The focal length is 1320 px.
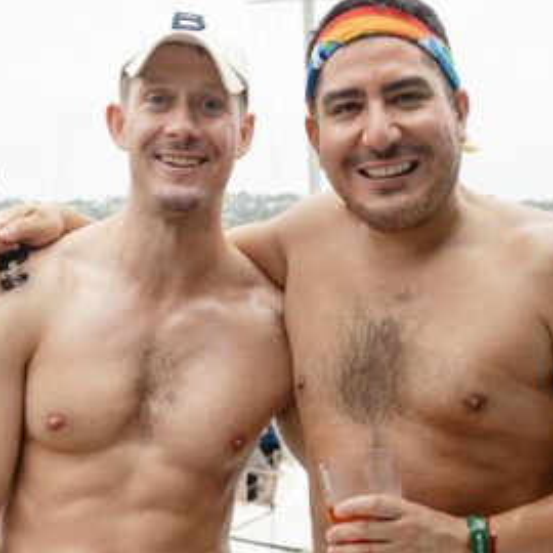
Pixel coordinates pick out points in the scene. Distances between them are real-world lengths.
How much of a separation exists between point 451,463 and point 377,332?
253mm

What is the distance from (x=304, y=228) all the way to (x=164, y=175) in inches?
11.7

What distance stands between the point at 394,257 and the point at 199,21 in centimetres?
55

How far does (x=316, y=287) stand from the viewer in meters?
2.33

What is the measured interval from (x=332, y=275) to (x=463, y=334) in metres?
0.29

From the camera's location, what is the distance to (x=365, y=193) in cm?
216

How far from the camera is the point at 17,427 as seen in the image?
2.25 m

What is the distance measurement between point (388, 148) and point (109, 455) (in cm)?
70

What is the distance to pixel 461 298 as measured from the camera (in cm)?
217

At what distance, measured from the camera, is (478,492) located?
213 centimetres

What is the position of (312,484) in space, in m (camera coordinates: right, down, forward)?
(0.06, 0.37, 2.32)

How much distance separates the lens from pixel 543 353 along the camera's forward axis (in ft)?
6.84

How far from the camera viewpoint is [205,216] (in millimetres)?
2357

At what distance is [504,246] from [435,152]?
192 mm

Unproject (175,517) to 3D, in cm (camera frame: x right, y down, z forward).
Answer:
(-18, 42, 226)

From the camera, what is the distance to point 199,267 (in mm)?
2390

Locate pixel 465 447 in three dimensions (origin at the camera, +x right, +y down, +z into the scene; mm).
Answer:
(310, 279, 2134)

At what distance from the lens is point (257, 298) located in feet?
7.92
